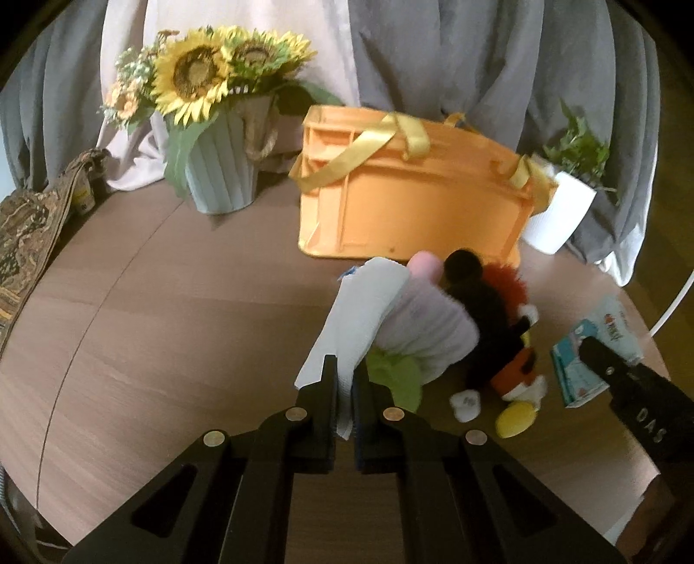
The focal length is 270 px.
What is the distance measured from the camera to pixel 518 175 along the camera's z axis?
200 millimetres

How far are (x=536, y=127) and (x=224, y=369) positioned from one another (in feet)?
2.154

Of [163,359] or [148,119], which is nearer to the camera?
[163,359]

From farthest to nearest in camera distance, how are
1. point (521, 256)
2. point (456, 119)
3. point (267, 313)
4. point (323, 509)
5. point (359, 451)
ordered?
point (521, 256) → point (456, 119) → point (267, 313) → point (323, 509) → point (359, 451)

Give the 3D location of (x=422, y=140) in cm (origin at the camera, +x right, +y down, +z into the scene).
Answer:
(6.3, -12.4, 18.3)

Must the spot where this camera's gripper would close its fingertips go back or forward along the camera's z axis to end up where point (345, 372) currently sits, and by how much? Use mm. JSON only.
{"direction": "back", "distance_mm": 23}

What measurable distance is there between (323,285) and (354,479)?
0.175 meters

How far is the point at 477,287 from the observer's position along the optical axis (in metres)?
0.196

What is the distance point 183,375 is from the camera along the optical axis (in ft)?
0.568

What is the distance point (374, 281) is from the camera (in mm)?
120

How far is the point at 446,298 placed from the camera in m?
0.151

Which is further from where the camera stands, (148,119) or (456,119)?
(148,119)

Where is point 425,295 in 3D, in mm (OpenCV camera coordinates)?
(48, 1, 151)

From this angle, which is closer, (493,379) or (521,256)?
(493,379)

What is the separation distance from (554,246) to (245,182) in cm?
52.0

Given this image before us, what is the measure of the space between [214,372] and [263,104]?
298 mm

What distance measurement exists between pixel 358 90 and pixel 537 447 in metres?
0.589

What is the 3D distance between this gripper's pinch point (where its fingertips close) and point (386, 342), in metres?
0.034

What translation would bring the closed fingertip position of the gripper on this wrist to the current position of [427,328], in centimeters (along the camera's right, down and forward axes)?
(4.9, -1.5, 1.8)

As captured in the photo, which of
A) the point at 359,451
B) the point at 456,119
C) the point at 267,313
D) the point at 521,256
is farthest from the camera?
the point at 521,256

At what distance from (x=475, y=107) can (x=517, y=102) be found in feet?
0.269

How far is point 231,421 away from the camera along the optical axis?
157 millimetres

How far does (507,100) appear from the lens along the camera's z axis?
295 millimetres

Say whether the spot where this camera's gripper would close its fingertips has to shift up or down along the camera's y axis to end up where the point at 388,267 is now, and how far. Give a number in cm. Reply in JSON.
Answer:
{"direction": "up", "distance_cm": 4.7}

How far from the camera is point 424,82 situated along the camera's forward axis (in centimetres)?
32.4

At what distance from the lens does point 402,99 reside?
1.199ft

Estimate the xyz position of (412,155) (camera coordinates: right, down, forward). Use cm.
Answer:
(5.6, -11.3, 19.1)
